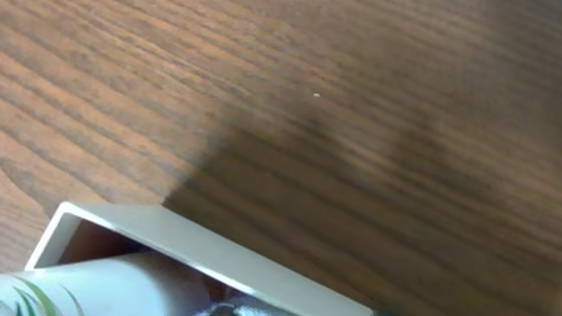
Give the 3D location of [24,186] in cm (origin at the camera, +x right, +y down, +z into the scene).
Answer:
(-12.5, 1.4, 23.5)

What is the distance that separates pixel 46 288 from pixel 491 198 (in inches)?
7.80

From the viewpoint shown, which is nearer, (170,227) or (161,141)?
(170,227)

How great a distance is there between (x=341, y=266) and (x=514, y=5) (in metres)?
0.154

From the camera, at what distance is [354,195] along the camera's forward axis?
0.225 metres

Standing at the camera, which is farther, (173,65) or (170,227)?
(173,65)

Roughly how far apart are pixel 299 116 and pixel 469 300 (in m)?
0.118

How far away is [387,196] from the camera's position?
0.224 m

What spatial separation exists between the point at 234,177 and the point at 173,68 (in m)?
0.063

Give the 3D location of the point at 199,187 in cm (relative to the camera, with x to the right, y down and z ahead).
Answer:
(-3.9, 1.5, 23.0)

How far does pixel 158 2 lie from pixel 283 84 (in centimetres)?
7.6

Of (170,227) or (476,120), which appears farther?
(476,120)

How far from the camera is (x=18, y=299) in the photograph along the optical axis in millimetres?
69

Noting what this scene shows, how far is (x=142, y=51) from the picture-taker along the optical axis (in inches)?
9.43

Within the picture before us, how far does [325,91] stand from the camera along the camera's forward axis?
23.2 cm

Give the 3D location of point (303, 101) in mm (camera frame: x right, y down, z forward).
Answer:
(11, -27, 232)

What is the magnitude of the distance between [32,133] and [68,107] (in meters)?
0.021

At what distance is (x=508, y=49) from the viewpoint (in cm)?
22.9

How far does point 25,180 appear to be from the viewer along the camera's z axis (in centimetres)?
23.5

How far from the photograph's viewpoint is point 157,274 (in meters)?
0.138

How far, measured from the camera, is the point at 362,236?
222mm
